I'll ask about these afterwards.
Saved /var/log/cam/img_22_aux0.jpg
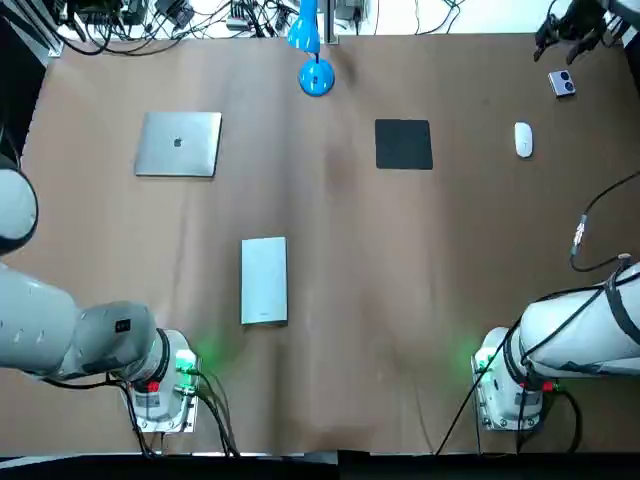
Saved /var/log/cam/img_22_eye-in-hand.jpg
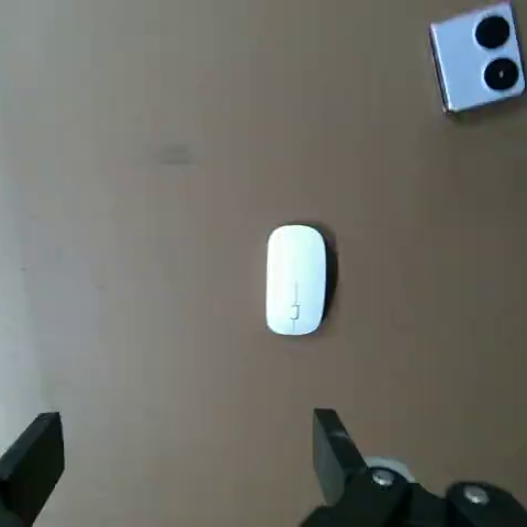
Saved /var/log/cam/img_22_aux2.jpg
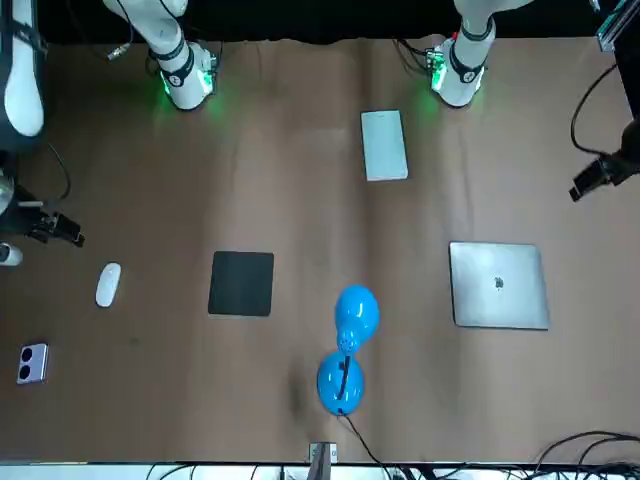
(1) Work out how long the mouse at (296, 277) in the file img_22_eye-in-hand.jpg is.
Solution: 11.1 centimetres
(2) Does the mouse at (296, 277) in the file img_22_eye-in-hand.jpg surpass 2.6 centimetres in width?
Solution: yes
